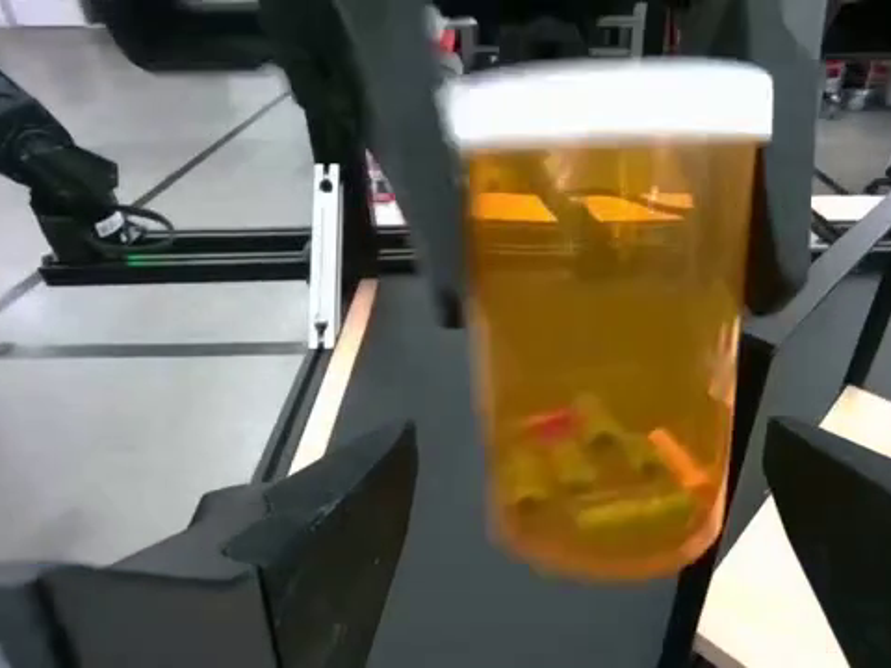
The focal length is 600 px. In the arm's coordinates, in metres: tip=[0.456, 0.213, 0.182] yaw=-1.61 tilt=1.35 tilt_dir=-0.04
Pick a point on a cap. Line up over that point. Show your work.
Cap: at (607, 106)
Spot straight below the gripper: (591, 438)
Gap right in the picture ~ -0.001 m
Gap up in the picture ~ -0.008 m (measured in the arm's xy plane; from this camera angle, the point appears above the landing spot)
Picture right, in the arm's axes = (cos(yaw), sin(yaw)) = (cos(-1.61), sin(-1.61)) = (-0.039, -0.999)
Picture up, in the arm's axes = (-sin(yaw), cos(yaw)) = (0.999, -0.039)
Move = gap right * picture right + gap up * picture up = -0.001 * (-0.039, -0.999) + (-0.008) * (0.999, -0.039) = (-0.008, 0.001) m
Target = tip + move = (0.456, 0.213) + (-0.008, 0.001) = (0.448, 0.214) m
Distance to move = sqrt((-0.008)**2 + 0.001**2) = 0.008 m
Lined up to begin with (within 0.02 m)? 0.008 < 0.02, so yes
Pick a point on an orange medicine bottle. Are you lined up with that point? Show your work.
Orange medicine bottle: at (613, 353)
Spot straight below the gripper: (591, 438)
Gap right in the picture ~ 0.001 m
Gap up in the picture ~ -0.013 m (measured in the arm's xy plane; from this camera angle, the point appears above the landing spot)
Picture right, in the arm's axes = (cos(yaw), sin(yaw)) = (cos(-1.61), sin(-1.61)) = (-0.039, -0.999)
Picture up, in the arm's axes = (-sin(yaw), cos(yaw)) = (0.999, -0.039)
Move = gap right * picture right + gap up * picture up = 0.001 * (-0.039, -0.999) + (-0.013) * (0.999, -0.039) = (-0.013, 0.000) m
Target = tip + move = (0.456, 0.213) + (-0.013, 0.000) = (0.443, 0.213) m
Distance to move = sqrt((-0.013)**2 + 0.000**2) = 0.013 m
Lined up (within 0.02 m)? 0.013 < 0.02, so yes
